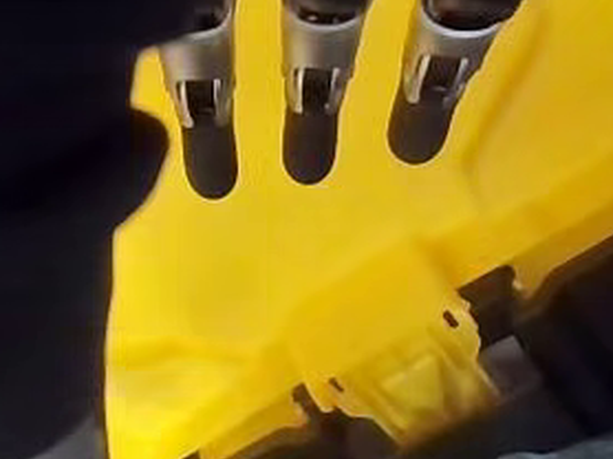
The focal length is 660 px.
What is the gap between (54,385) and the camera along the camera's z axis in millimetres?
64

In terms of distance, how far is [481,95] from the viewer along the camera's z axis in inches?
11.60

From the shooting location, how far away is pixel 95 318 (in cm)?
6.8

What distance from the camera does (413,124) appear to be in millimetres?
188

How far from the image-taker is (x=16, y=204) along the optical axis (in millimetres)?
50

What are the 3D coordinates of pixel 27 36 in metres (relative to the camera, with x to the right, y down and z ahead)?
(-0.019, -0.013, 0.047)

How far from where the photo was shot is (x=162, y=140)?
6.5cm

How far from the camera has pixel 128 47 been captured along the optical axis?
0.056 meters

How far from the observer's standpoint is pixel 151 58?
0.596 ft

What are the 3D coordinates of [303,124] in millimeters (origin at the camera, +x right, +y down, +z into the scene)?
(-1, -27, 181)

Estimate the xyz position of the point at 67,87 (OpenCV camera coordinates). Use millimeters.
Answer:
(-18, -11, 51)

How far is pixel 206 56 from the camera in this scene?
0.149 m
